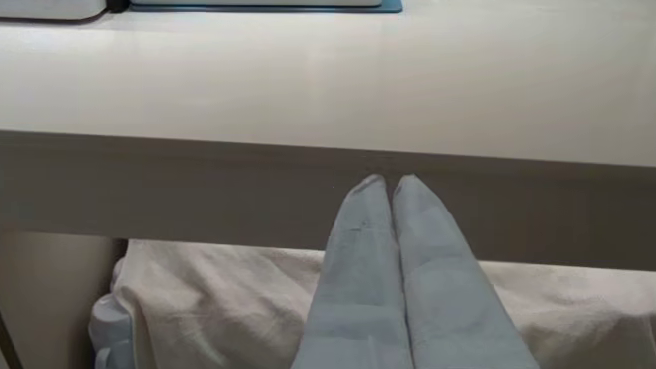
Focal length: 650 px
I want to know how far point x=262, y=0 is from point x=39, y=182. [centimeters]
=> 32.8 centimetres.
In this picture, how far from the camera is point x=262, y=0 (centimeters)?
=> 73.1 centimetres.
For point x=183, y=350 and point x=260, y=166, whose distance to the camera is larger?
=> Point x=183, y=350.
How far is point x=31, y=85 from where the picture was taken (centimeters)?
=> 56.7 centimetres.
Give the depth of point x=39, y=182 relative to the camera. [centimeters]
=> 52.9 centimetres.
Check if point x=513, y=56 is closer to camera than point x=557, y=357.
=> Yep.
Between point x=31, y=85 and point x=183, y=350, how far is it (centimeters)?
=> 37.4 centimetres.
